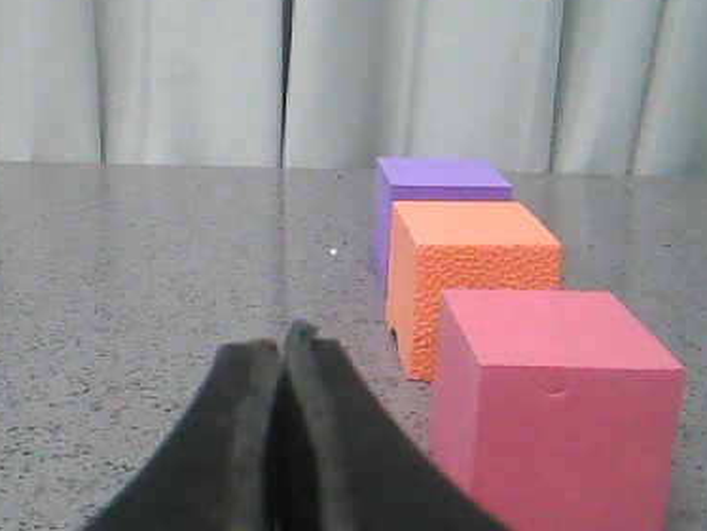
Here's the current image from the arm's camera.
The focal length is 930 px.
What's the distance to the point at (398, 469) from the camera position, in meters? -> 0.088m
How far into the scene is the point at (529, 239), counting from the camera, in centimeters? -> 38.8cm
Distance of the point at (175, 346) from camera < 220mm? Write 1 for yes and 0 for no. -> 0
